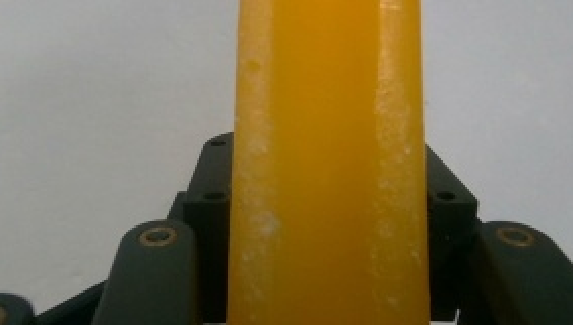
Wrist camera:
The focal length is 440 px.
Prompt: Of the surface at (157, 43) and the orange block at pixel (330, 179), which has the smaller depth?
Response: The orange block at pixel (330, 179).

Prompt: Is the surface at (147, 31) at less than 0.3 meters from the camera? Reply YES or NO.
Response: YES.

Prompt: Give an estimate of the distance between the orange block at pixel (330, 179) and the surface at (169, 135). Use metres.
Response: 0.104 meters.

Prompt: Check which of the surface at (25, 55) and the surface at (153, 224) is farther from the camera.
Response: The surface at (25, 55).

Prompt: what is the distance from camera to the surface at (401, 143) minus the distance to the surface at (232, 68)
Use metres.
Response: -0.098 meters.

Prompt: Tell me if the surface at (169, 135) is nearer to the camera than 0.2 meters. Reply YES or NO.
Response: YES.

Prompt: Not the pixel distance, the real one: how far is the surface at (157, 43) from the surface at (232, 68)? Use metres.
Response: 0.030 meters.

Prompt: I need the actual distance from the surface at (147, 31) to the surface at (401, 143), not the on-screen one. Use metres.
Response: 0.129 meters.

